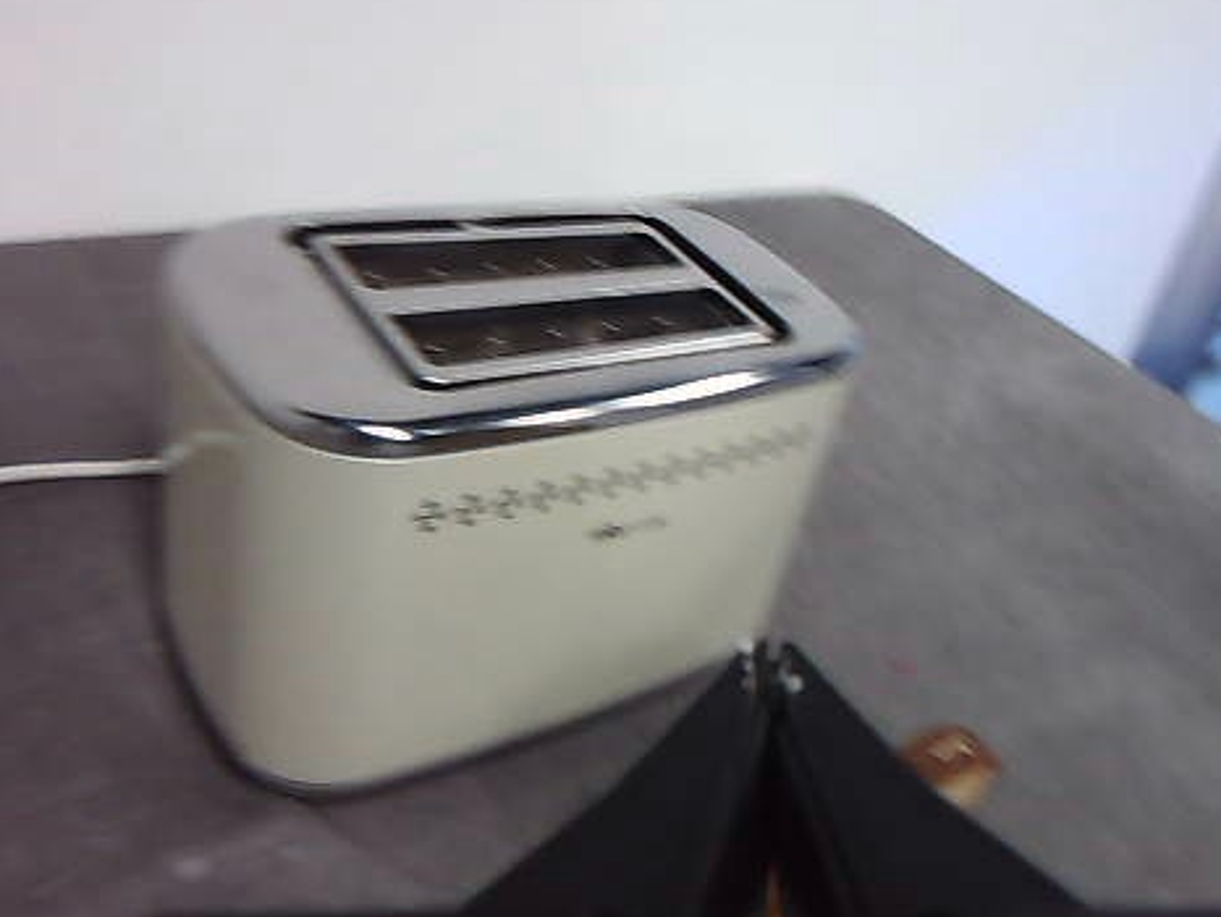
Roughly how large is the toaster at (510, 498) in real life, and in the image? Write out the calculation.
Real size ≈ 24.7 cm
Edges: (165, 502), (807, 495)
Size in the image = √((807 - 165)² + (502 - 495)²) = 642 px
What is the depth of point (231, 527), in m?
0.39
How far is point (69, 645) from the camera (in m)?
0.48
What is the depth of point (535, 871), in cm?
8.5
